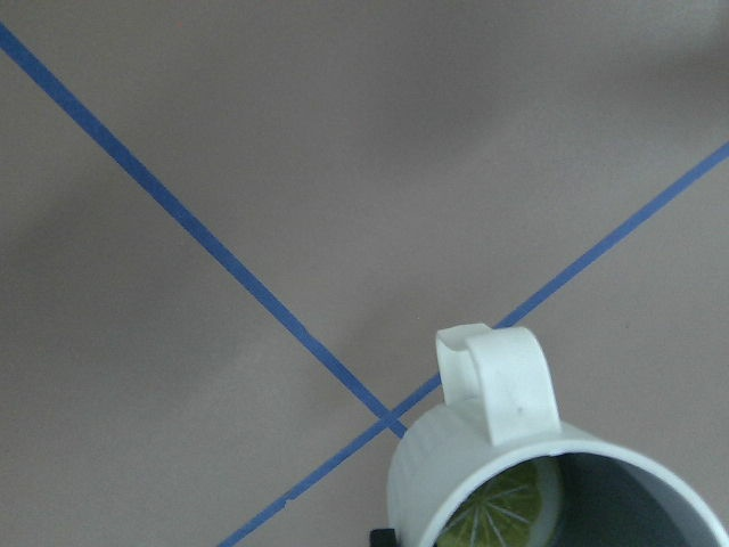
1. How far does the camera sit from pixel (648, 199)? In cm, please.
roughly 37.5 cm
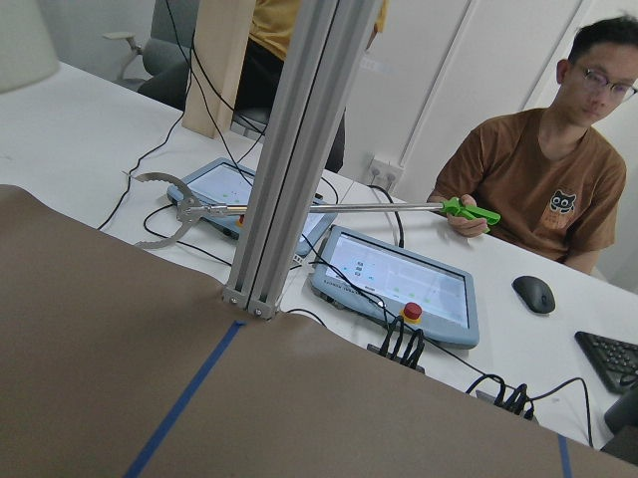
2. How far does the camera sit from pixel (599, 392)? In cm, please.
roughly 79.4 cm
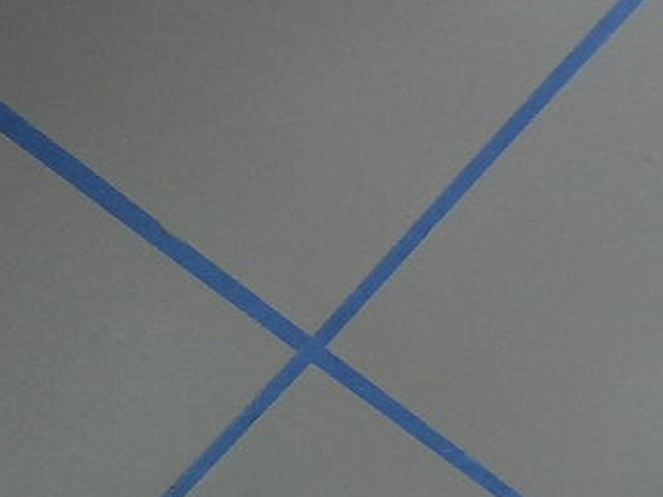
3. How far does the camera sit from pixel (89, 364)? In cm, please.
roughly 41.3 cm
